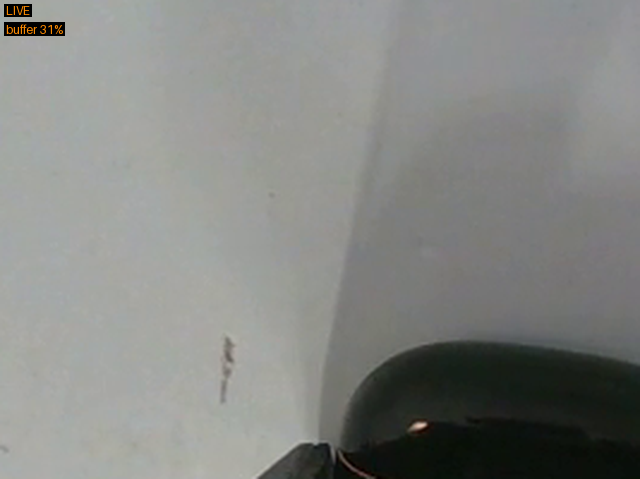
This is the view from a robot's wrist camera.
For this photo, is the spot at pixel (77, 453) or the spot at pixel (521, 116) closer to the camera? The spot at pixel (77, 453) and the spot at pixel (521, 116) differ in depth, and the closer of them is the spot at pixel (521, 116).
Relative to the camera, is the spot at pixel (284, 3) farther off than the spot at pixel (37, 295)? no
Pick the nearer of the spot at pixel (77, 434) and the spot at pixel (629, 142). Comparing the spot at pixel (77, 434) with the spot at pixel (629, 142), the nearer to the camera is the spot at pixel (629, 142).
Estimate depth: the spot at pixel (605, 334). From the lens, the spot at pixel (605, 334) is about 139 mm away.
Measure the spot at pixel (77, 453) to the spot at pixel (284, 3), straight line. The distance separating the spot at pixel (77, 453) and the spot at pixel (284, 3) is roughly 74 mm.
